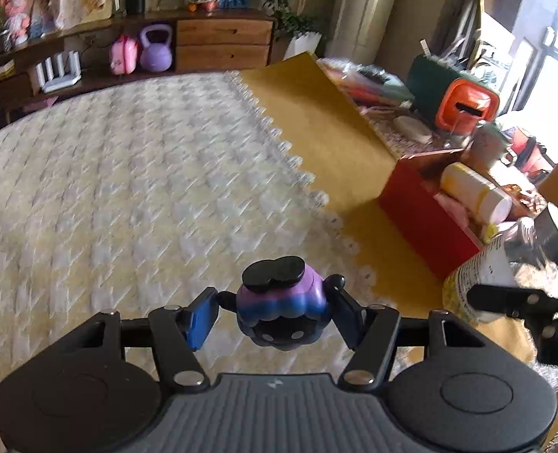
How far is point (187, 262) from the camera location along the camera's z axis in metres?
0.241

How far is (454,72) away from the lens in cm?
42.5

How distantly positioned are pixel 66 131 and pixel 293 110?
0.377 metres

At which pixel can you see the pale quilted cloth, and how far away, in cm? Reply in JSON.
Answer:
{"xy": [122, 183], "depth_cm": 29.1}

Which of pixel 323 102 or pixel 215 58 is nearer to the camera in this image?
pixel 323 102

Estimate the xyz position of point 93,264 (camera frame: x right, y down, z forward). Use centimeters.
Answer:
(-16.6, 3.5, 22.0)

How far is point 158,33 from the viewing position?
1162 mm

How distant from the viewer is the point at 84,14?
38.94 inches

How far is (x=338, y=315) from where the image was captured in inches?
4.98

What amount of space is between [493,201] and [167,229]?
1.194 ft

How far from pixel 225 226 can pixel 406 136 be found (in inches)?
15.58

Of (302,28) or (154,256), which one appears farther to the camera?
(302,28)

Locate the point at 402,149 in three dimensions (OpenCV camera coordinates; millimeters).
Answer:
(211, -130, 450)

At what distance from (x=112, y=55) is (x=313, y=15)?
46.15 inches

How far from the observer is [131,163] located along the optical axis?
0.315m

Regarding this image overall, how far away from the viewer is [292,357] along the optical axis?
0.201m

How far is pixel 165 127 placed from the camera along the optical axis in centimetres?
37.3
